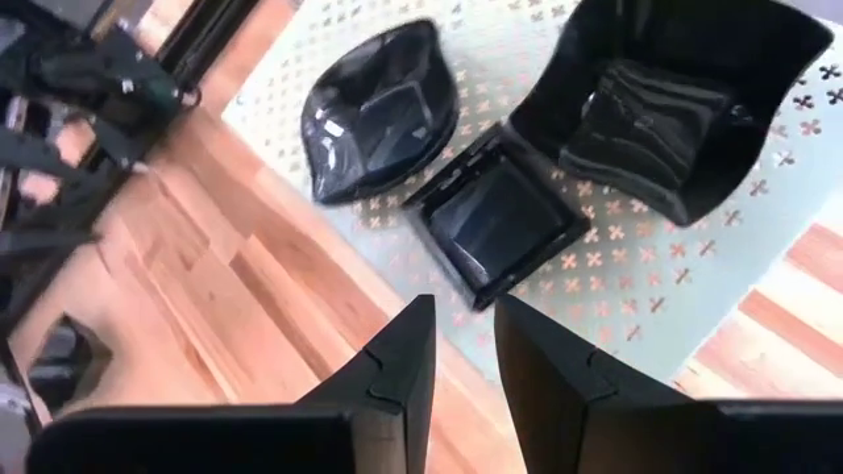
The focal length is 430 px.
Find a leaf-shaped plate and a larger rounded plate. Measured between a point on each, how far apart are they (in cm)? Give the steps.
Leaf-shaped plate: at (380, 111), depth ≈ 22.5 cm
Larger rounded plate: at (679, 92), depth ≈ 18.8 cm
Offset in the image plane ≈ 13.7 cm
Depth offset = 22.5 − 18.8 = 3.7 cm
Distance = √(offset in the image plane² + depth offset²) = √(13.7² + 3.7²) = 14.2 cm
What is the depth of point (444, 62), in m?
0.218
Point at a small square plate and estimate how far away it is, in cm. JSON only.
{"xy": [499, 217], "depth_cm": 20.1}
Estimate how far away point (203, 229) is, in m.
0.481
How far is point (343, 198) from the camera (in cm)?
22.2
